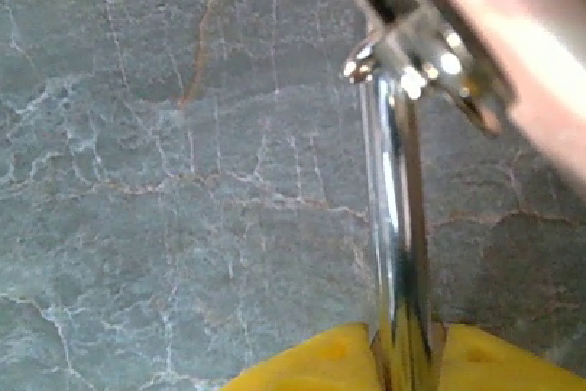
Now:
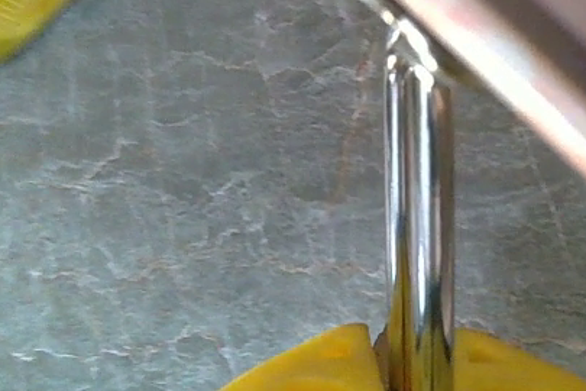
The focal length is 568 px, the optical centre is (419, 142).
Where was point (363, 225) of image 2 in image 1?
[230, 121]
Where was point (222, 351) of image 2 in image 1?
[45, 313]
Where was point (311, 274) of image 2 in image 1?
[165, 191]
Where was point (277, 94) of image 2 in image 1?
out of view
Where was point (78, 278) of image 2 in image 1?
out of view
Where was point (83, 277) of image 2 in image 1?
out of view
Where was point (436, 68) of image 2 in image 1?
moved
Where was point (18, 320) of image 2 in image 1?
out of view
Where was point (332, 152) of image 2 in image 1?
[185, 38]
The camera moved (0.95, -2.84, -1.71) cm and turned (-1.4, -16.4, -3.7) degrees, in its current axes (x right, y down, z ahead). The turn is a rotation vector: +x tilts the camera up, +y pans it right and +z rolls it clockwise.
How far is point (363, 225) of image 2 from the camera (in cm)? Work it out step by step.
In image 1: (230, 121)
Lens distortion: small
Corrected for the turn = (230, 121) rotated by (1.4, 16.4, 3.7) degrees = (401, 102)
Shift in y = 102 - 225 = -123 px
Pixels from centre = 102 - 142 = -40 px
Depth = (focal length * move down - pixels from centre * move ahead) / shift = (568 * (-2.84) - (-40) * (-1.71)) / (-123) = (-1613.12 - 68.4) / (-123) = -1681.52 / (-123) = 13.7 cm
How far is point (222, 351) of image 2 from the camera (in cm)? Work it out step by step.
In image 1: (45, 313)
Lens distortion: small
Corrected for the turn = (45, 313) rotated by (1.4, 16.4, 3.7) degrees = (239, 261)
Shift in y = 261 - 351 = -90 px
Pixels from centre = 261 - 142 = 119 px
Depth = (focal length * move down - pixels from centre * move ahead) / shift = (568 * (-2.84) - 119 * (-1.71)) / (-90) = (-1613.12 - (-203.49)) / (-90) = -1409.63 / (-90) = 15.7 cm
